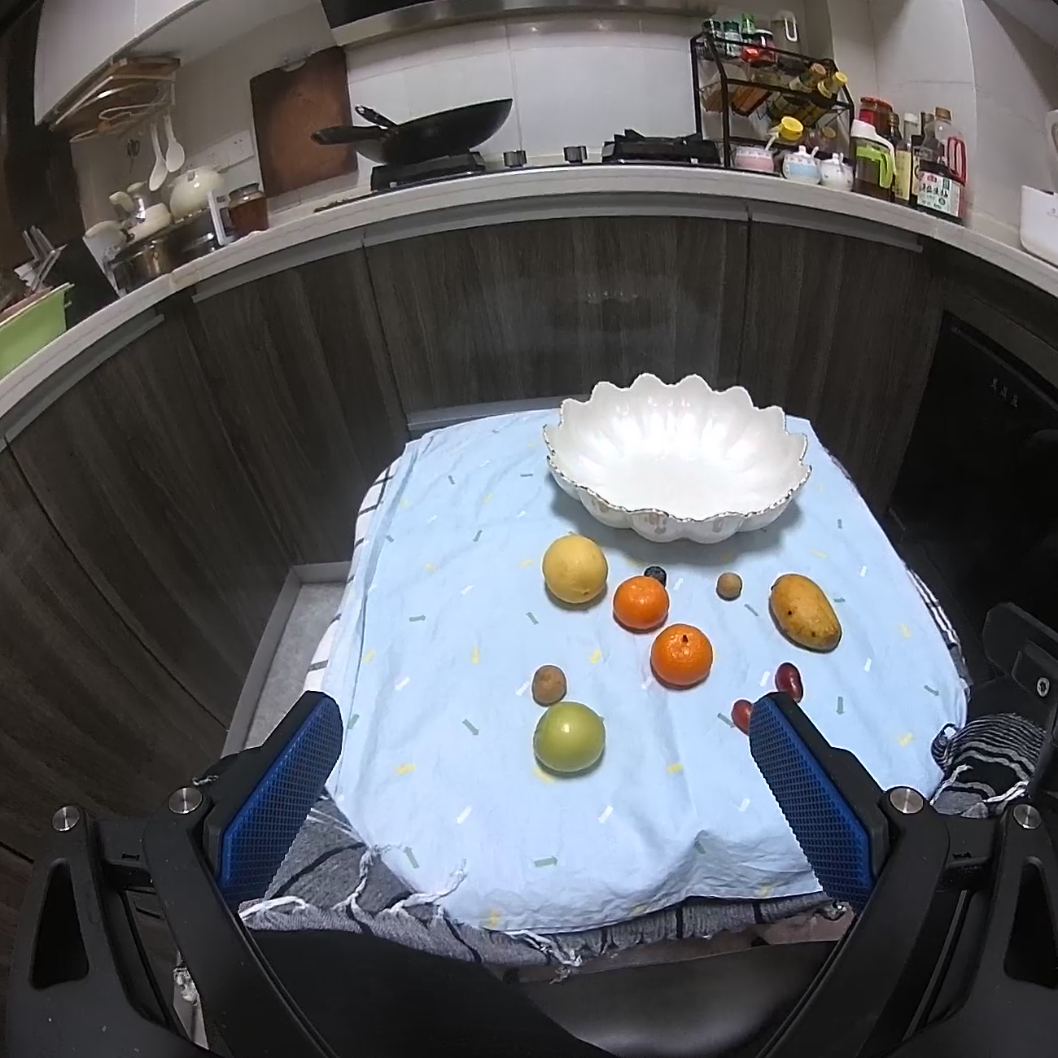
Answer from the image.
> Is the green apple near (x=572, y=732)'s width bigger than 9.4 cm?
no
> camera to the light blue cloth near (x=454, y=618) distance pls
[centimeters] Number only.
43.0
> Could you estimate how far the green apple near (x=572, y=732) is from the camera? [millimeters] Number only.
303
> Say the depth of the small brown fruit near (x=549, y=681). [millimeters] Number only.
357
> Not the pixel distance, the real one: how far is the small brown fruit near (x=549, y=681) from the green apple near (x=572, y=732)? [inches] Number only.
2.3
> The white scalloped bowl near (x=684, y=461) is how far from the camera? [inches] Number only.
22.5
